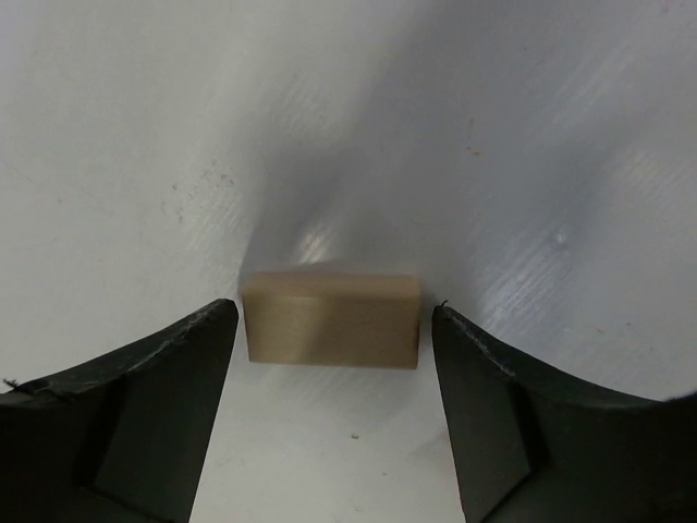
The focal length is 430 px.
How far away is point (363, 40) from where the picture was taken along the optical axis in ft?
0.408

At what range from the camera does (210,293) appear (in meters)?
0.159

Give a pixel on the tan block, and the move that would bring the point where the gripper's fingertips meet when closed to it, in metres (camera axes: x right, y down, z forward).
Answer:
[332, 328], offset (0.001, 0.004, -0.009)

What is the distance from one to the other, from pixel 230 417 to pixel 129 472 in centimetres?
10.0

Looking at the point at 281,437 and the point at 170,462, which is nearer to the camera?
the point at 170,462

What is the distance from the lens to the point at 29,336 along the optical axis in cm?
17.6

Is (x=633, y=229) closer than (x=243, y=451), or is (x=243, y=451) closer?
(x=633, y=229)

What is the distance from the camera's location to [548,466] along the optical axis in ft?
0.210

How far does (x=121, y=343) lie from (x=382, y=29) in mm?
150

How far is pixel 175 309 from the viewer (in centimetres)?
16.3

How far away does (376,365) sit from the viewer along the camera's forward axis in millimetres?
145

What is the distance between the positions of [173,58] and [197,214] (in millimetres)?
50

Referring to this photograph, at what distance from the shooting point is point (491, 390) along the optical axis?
88 mm

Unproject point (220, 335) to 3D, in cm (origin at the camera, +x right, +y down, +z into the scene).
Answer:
(-4.2, 2.3, 13.9)

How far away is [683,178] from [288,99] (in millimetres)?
122

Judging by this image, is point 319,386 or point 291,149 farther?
point 319,386

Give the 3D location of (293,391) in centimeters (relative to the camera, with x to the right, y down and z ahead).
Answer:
(-2.2, 5.0, 17.0)

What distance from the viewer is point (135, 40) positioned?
132mm
